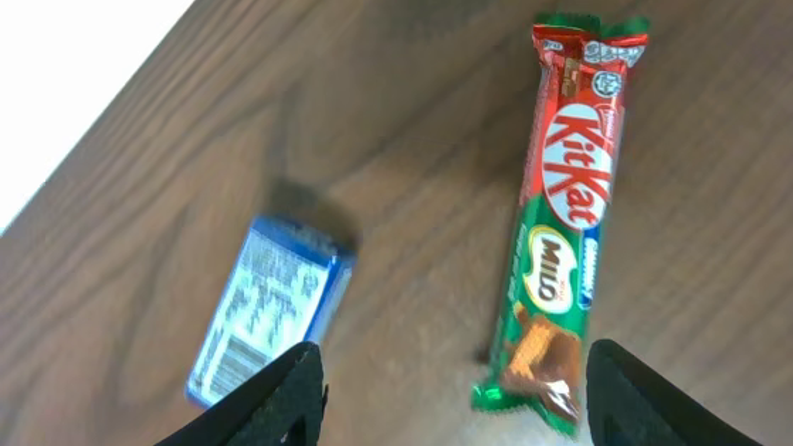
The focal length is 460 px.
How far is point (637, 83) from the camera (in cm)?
16.4
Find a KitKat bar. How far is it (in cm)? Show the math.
Pixel: (563, 225)
Endpoints: (522, 405), (593, 15)
Apparent span = sqrt((593 - 522)^2 + (405 - 15)^2) = 396 px
Actual span ≈ 13.4 cm
Distance from the camera = focal length * actual span / apparent span = 460 * 13.4 / 396 = 15.6 cm
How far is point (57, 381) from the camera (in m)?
0.215
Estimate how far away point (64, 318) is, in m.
0.216
